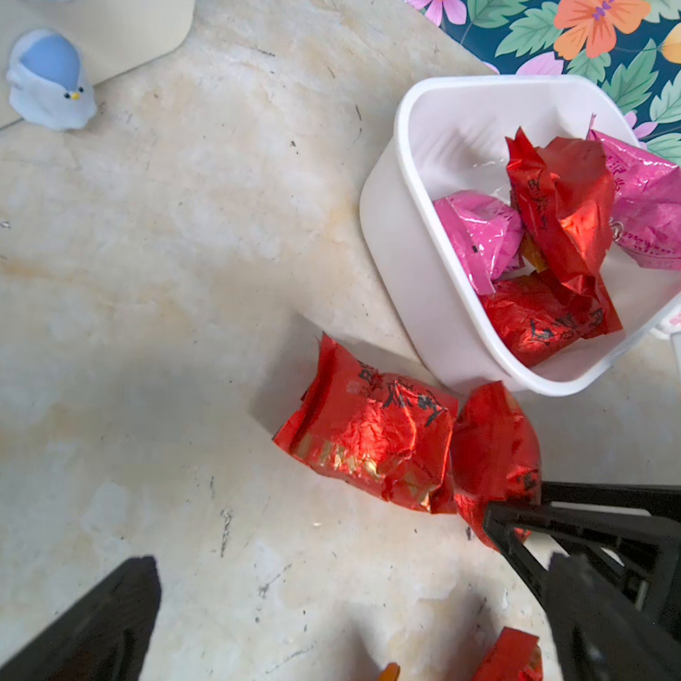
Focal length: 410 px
Estimate the red packet @ column 369, row 431's real width, not how big it looks in the image. No need to be exact. Reply in plain English. Width-wise, the red packet @ column 369, row 431 comes in at 7 centimeters.
Guess how far the red packet @ column 369, row 431 is from the lens. No need to be exact. Reply in plain English. In camera coordinates, the red packet @ column 369, row 431 has a depth of 18 centimeters.
Along the viewing direction, how far away is the small white plush toy @ column 52, row 97? No need to be exact. Reply in plain English. The camera's distance to the small white plush toy @ column 52, row 97 comes out to 16 centimeters.
